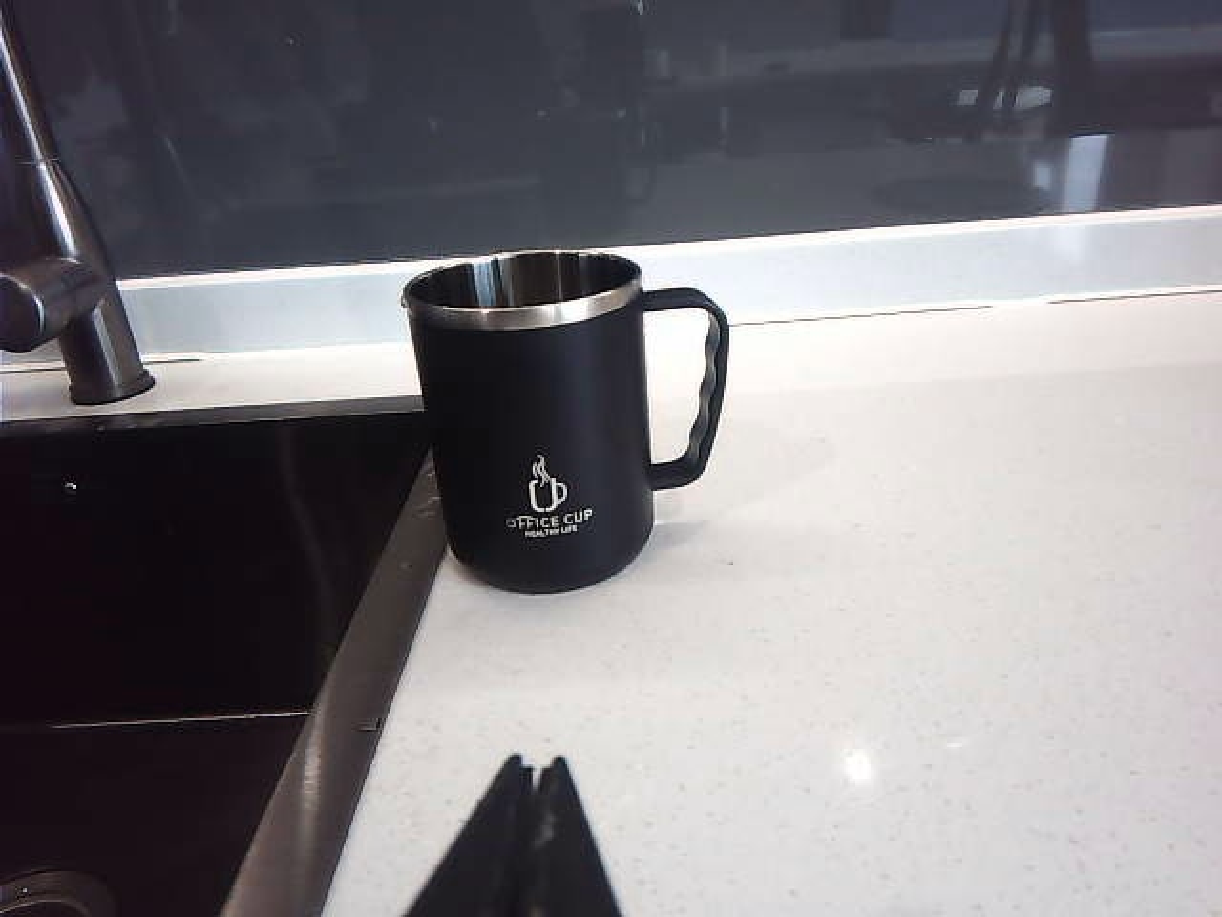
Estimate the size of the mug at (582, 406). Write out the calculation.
Physical size: about 12.7 cm
Edge pixels: (554, 252), (614, 571)
Size in the image = sqrt((614 - 554)^2 + (571 - 252)^2) = 325 px
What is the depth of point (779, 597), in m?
0.313
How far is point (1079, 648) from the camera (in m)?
0.278
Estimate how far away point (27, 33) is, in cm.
53.2
